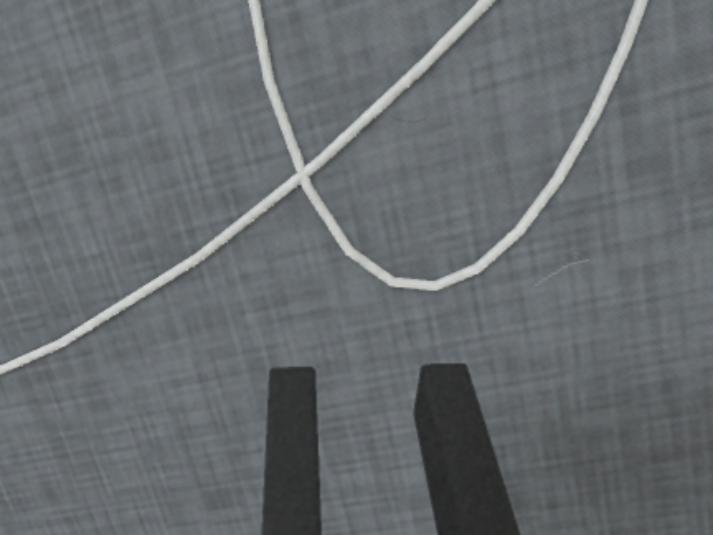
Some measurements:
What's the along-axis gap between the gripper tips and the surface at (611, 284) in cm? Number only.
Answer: 8
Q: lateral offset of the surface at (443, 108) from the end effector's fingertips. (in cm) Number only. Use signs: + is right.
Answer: +3
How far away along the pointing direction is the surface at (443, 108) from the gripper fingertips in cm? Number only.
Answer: 11
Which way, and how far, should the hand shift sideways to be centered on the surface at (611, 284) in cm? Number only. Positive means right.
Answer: +9
